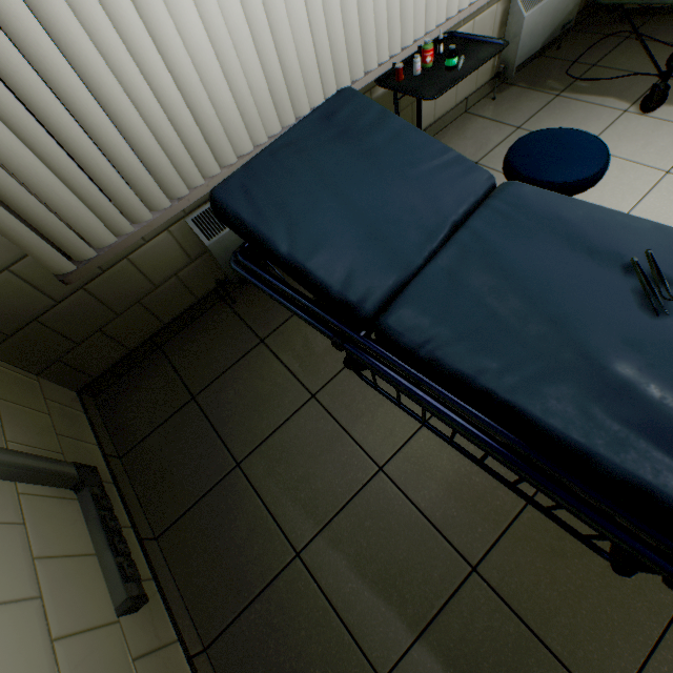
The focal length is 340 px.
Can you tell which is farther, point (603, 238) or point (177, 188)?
point (177, 188)

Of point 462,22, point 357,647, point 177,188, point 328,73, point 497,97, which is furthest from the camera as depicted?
point 497,97

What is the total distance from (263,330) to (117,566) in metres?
1.26

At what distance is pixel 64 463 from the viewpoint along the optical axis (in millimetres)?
1389

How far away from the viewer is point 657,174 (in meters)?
2.08

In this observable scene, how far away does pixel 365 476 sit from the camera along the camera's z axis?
60.5 inches

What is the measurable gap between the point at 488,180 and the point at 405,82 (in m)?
1.02

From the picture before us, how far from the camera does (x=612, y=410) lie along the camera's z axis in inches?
29.1

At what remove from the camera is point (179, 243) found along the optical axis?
186cm

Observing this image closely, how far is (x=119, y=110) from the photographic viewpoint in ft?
4.25

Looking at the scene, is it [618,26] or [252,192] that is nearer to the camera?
[252,192]

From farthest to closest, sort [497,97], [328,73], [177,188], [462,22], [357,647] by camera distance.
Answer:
[497,97] > [462,22] > [328,73] > [177,188] > [357,647]

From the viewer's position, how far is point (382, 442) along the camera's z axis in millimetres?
1599

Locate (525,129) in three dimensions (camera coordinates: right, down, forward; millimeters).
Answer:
(1424, -1559, 2539)

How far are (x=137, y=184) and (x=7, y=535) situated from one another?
1366mm

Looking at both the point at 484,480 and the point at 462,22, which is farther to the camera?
the point at 462,22

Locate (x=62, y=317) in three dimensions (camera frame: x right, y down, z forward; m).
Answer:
(-1.37, -0.10, 1.69)

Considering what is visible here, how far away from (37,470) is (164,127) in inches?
56.4

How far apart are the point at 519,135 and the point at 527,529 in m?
2.64

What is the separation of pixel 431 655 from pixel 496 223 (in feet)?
4.94

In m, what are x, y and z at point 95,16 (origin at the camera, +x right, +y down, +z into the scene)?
(-0.79, -1.05, 1.11)

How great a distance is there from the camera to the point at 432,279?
39.3 inches

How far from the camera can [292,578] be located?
139cm
